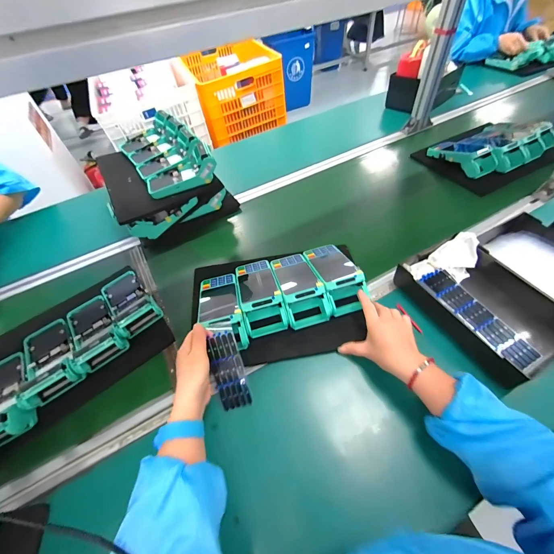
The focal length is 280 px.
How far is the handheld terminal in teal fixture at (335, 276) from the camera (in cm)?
55.7
